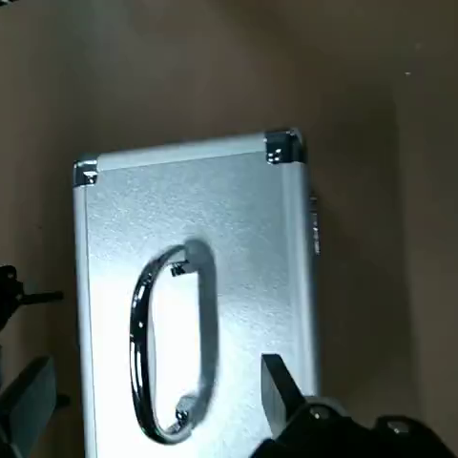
The metal handle seen at [180, 429] lies ahead of the gripper tips, along the gripper axis, by fifty-two millimetres.
Centering the claw on the metal handle seen at [180, 429] means moving it eight millimetres right and sixty-nine millimetres down.
